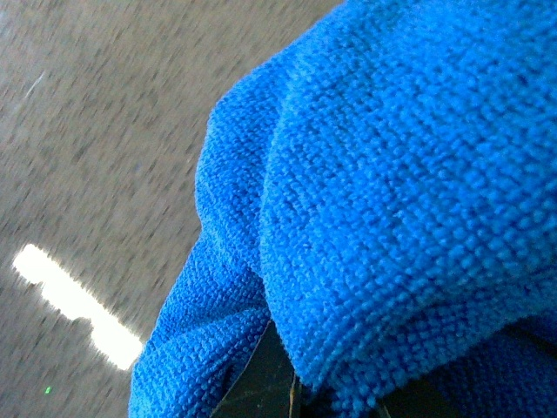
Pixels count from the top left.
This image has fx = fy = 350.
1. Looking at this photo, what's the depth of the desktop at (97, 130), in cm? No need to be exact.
It's 16cm away.
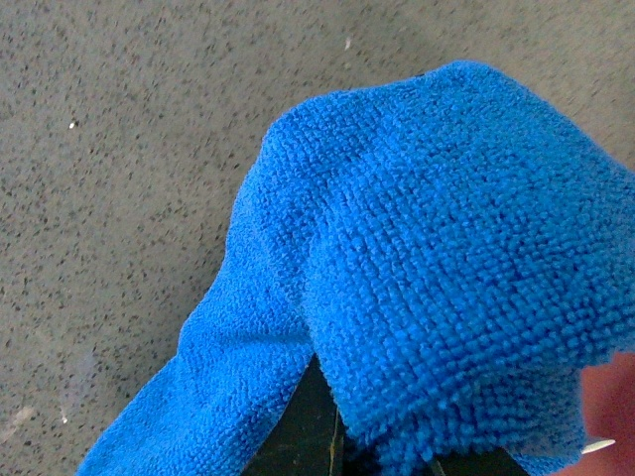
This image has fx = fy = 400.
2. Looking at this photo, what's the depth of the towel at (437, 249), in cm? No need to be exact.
It's 6cm away.
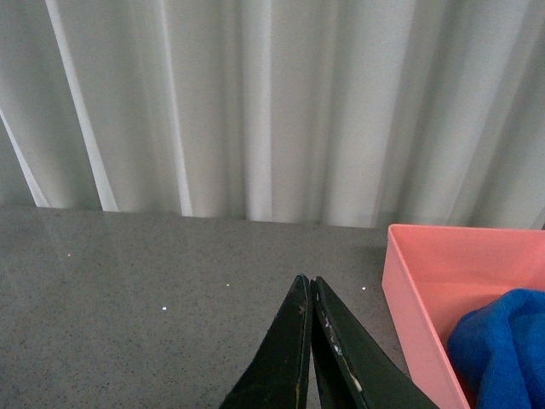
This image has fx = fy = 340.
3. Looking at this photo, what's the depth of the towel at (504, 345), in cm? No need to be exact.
It's 33cm away.
